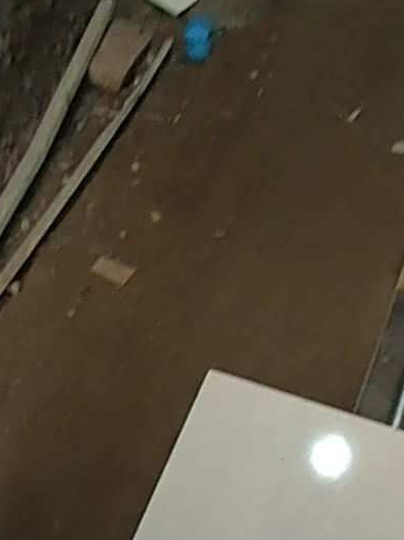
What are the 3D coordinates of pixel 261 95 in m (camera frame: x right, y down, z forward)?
(0.130, -0.376, 1.351)

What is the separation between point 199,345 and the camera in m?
0.904

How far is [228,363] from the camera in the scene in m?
0.886

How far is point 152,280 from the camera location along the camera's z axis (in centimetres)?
102.6

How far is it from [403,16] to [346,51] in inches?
7.39

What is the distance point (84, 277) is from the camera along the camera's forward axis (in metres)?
1.023

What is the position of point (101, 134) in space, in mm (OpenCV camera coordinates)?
(-201, -268, 1230)

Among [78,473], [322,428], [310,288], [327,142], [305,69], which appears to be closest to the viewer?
[322,428]

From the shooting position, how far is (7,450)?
2.712 feet

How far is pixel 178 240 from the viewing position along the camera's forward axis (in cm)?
107.5

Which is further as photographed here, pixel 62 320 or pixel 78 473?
pixel 62 320

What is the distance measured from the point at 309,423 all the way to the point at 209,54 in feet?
3.352

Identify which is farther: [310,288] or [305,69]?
[305,69]

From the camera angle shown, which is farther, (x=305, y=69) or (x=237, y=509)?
(x=305, y=69)

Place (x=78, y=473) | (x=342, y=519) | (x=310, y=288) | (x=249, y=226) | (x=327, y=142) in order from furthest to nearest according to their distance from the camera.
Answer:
(x=327, y=142) > (x=249, y=226) > (x=310, y=288) > (x=78, y=473) > (x=342, y=519)

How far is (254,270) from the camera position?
1.005 meters

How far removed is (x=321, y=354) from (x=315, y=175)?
1.332 ft

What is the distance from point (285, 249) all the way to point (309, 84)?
50.2cm

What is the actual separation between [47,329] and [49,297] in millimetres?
65

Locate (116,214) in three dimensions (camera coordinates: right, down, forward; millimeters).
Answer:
(-157, -102, 1123)

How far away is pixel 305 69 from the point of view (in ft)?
4.538

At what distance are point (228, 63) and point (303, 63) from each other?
0.169m

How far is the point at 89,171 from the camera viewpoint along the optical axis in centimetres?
117.7
